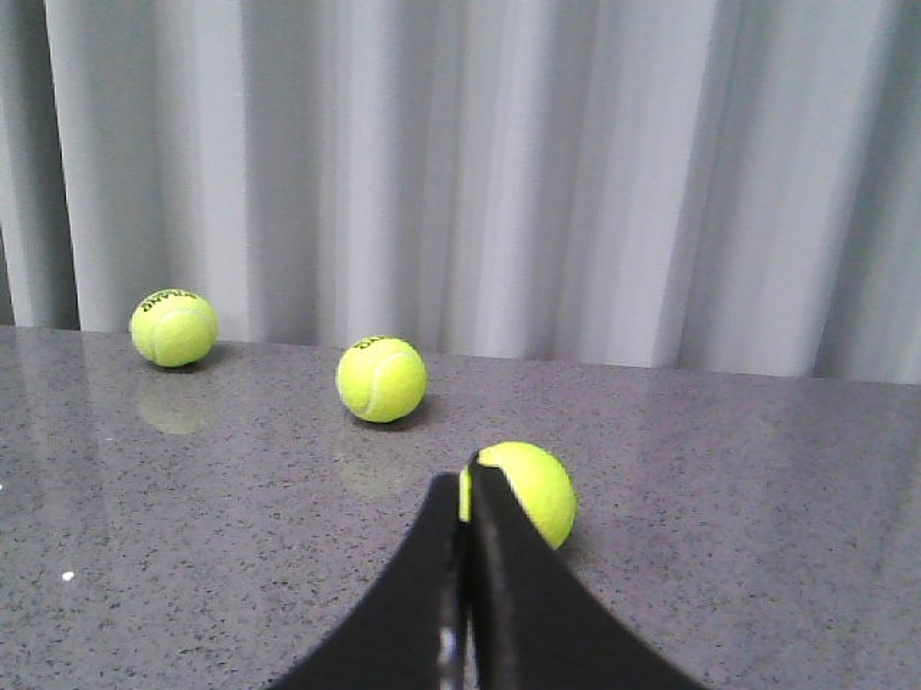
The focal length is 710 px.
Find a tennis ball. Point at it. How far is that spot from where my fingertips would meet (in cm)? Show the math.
Where the fingertips would meet: pixel (474, 522), depth ≈ 11.7 cm
Tennis ball: pixel (382, 373), depth ≈ 51.5 cm
Forward = object depth - fingertip depth = 51.5 - 11.7 = 39.8 cm
Right of the fingertips ≈ -5.7 cm
Down from the fingertips ≈ 0.1 cm
Distance = √(forward² + right² + down²) = √(39.8² + (-5.7)² + 0.1²) = 40.2 cm
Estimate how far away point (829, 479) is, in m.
0.52
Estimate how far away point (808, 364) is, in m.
0.70
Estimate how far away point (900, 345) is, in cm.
69.8
